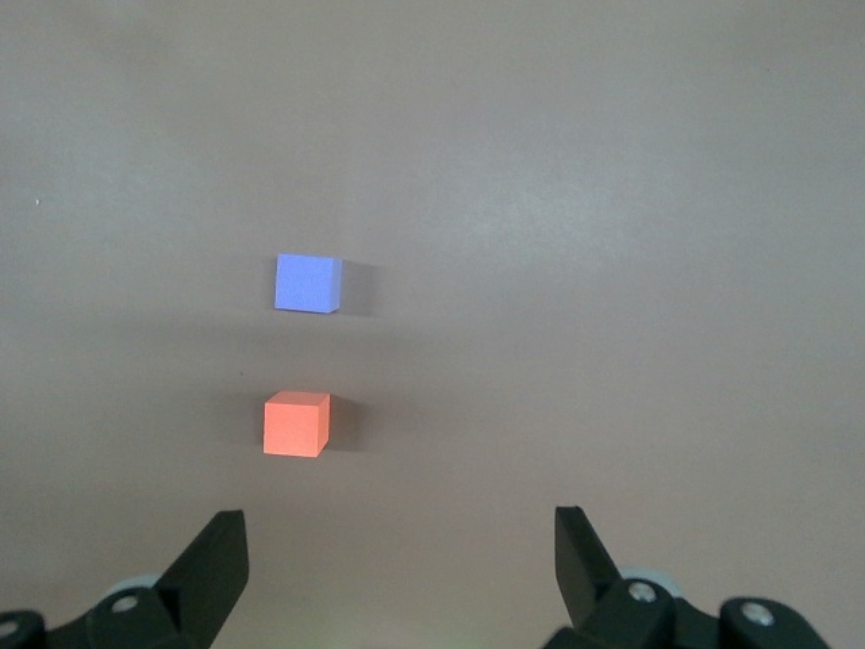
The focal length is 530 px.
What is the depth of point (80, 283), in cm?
63.9
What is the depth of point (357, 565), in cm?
68.0
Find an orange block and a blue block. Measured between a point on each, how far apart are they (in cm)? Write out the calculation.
Orange block: pixel (295, 415), depth ~ 59.3 cm
Blue block: pixel (307, 280), depth ~ 56.8 cm
Difference in the image plane ~ 15.2 cm
Depth difference = 59.3 - 56.8 = 2.5 cm
Straight-line distance = sqrt(difference in the image plane**2 + depth difference**2) = sqrt(15.2**2 + 2.5**2) = 15.4 cm
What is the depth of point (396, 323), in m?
0.635
